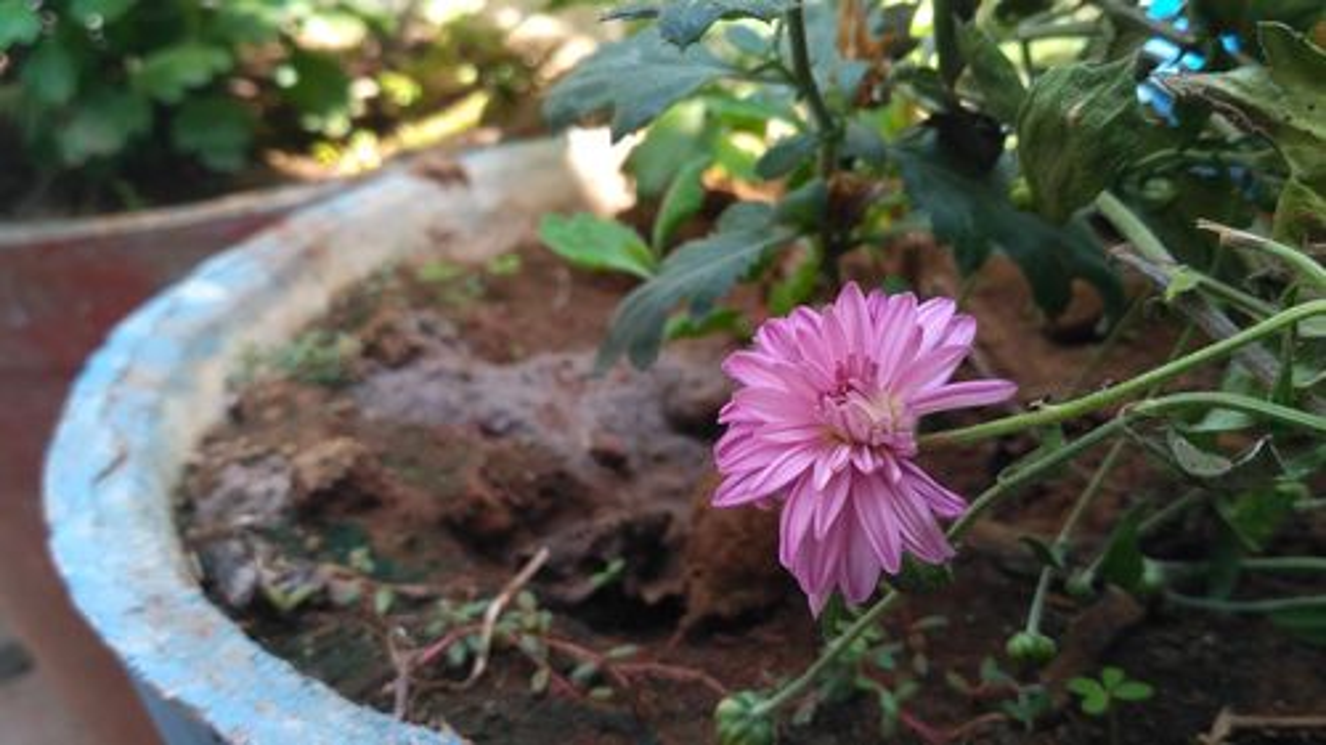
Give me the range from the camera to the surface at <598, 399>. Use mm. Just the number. 514
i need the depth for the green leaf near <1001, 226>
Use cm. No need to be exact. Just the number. 41
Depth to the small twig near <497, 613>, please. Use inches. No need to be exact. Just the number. 17
